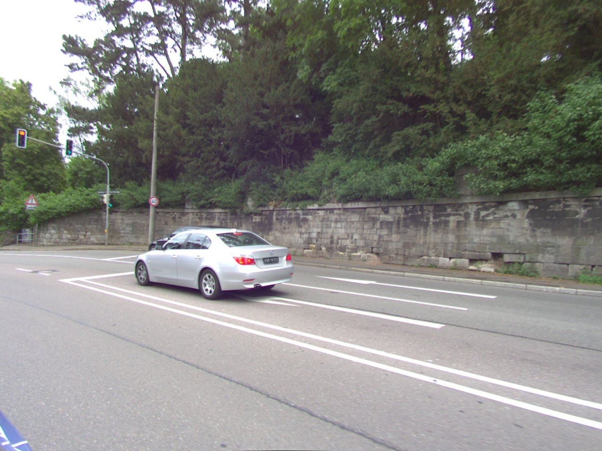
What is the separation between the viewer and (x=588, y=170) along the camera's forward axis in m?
9.16

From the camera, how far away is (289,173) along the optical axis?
17.5m

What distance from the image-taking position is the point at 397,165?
44.5ft

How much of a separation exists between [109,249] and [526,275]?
69.3 ft

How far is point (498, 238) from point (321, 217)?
6.68 m

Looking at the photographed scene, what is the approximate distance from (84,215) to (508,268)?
1000 inches

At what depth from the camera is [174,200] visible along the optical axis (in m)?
22.7

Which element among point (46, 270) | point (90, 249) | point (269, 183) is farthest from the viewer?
point (90, 249)

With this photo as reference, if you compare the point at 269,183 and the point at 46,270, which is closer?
the point at 46,270

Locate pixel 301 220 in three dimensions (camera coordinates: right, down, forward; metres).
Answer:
(0.00, -0.20, 16.44)

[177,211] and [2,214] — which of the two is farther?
[2,214]

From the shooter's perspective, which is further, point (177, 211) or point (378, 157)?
point (177, 211)

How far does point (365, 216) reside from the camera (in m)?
14.1

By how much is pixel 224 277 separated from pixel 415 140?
342 inches

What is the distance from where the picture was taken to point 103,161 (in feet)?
85.4

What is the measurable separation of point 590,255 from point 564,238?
2.17 ft

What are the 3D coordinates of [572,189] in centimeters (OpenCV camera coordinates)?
(683, -87, 973)

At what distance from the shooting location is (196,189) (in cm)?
2188

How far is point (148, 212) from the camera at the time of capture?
79.8 feet

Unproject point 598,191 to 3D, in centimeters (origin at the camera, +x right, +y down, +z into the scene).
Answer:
(721, -79, 938)

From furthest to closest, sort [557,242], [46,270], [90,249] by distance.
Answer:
1. [90,249]
2. [46,270]
3. [557,242]

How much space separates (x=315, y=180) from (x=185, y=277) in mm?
8740

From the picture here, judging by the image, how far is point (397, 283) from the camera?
9.93m
